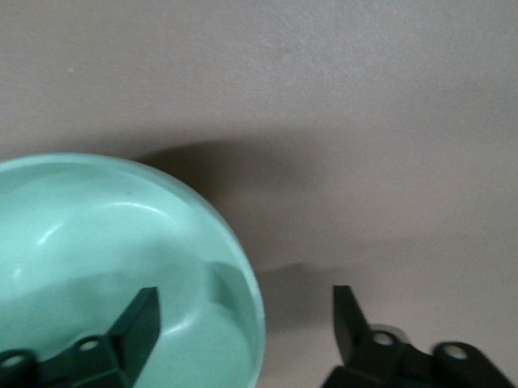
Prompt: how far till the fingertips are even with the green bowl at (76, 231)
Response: Around 7 mm to go.

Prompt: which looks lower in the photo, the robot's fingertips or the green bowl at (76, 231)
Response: The robot's fingertips are lower in the photo.

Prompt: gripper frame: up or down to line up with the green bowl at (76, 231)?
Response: Go up.

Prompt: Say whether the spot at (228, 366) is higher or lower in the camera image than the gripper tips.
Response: The spot at (228, 366) is lower in the camera image.

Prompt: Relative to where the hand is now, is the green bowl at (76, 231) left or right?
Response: The answer is left.

